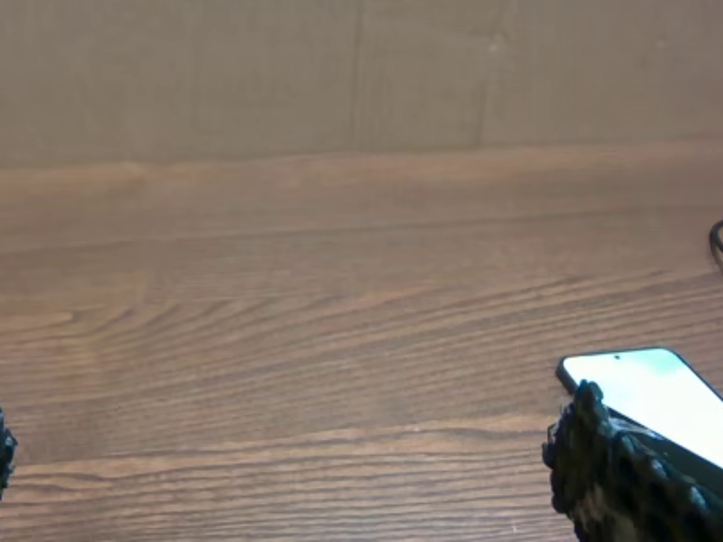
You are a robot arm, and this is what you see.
Would moving the gripper 0.07 metres in its pointing direction leave it still before the phone located at (666, 408)? Return a boolean.

true

